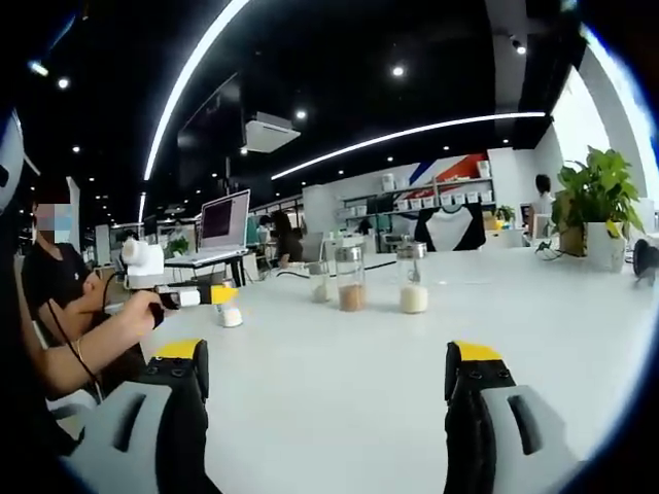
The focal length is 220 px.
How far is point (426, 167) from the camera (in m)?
4.66
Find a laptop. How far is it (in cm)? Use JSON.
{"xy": [222, 241], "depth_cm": 84.1}
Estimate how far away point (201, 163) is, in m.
0.81
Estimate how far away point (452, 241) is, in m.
1.06
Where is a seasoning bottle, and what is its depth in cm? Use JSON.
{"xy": [351, 275], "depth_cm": 40.2}
